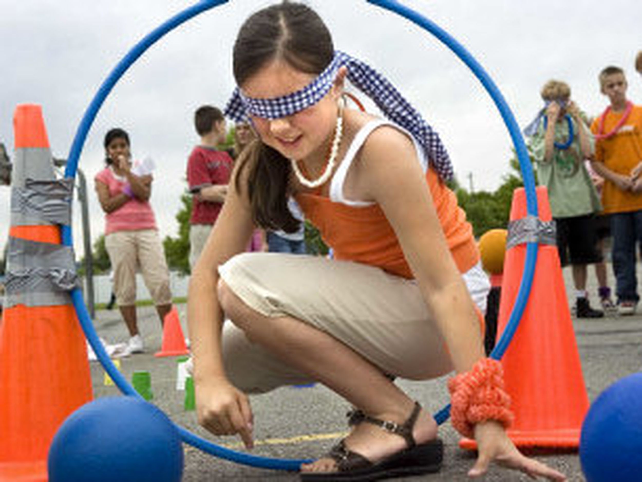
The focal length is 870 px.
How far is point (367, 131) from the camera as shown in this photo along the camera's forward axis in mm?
2549

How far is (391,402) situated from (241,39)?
1.16m

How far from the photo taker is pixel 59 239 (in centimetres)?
286

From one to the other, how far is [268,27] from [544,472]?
140cm

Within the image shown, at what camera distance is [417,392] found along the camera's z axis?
4383mm

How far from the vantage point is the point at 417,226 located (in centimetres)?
248

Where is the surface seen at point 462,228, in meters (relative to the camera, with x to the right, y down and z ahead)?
(0.49, -0.04, 2.98)

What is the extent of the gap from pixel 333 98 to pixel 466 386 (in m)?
0.92

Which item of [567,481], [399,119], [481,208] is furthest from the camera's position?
[481,208]

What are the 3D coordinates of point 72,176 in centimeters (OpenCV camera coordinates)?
(-81, -21, 285)

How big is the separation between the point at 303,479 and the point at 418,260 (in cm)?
71

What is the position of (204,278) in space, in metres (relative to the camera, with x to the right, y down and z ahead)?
(-0.38, 0.12, 2.81)

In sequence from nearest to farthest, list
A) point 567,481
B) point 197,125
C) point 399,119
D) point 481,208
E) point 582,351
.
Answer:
point 567,481
point 399,119
point 582,351
point 197,125
point 481,208

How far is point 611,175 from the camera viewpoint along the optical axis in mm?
7285

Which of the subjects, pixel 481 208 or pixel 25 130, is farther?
pixel 481 208

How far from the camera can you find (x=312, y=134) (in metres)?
2.47

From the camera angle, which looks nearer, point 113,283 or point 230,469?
point 230,469

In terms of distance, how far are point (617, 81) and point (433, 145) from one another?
16.6 feet

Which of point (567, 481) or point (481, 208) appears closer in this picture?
point (567, 481)

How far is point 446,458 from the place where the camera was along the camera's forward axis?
2826 mm

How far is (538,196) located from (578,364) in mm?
610

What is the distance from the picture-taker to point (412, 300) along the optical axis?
109 inches

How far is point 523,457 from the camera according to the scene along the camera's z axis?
6.90 feet
